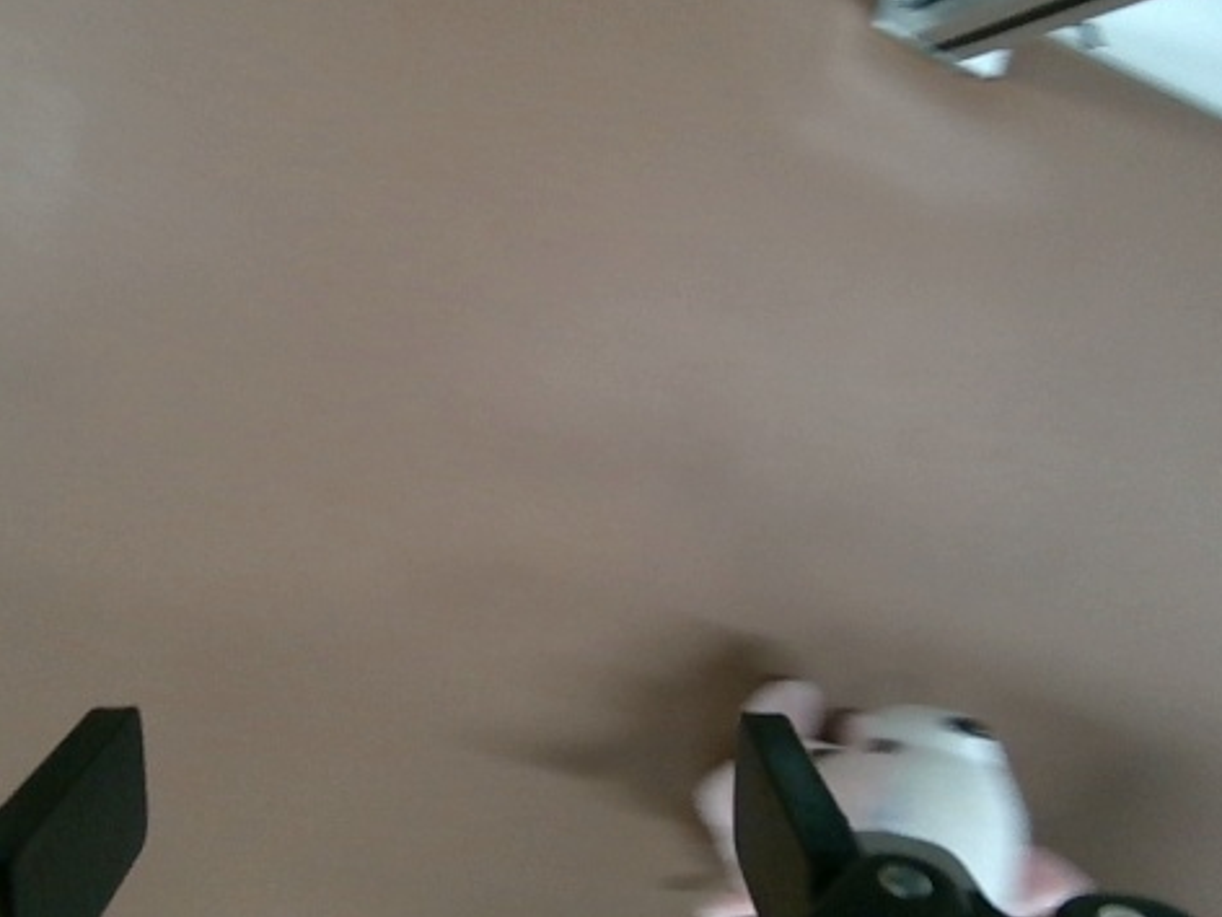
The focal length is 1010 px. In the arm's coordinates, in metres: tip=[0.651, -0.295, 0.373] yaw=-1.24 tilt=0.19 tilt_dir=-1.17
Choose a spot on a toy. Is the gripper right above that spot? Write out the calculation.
Toy: at (917, 775)
Spot straight below the gripper: (349, 461)
Offset right in the picture: about 0.243 m
Offset up in the picture: about -0.136 m
Picture right, in the arm's axes = (cos(yaw), sin(yaw)) = (cos(-1.24), sin(-1.24)) = (0.325, -0.946)
Picture up, in the arm's axes = (-sin(yaw), cos(yaw)) = (0.946, 0.325)
Move = offset right * picture right + offset up * picture up = 0.243 * (0.325, -0.946) + (-0.136) * (0.946, 0.325) = (-0.050, -0.274) m
Target = tip + move = (0.651, -0.295) + (-0.050, -0.274) = (0.601, -0.569) m
Length of the move = sqrt((-0.050)^2 + (-0.274)^2) = 0.279 m
Lined up (within 0.02 m)? 0.279 >= 0.02, so no
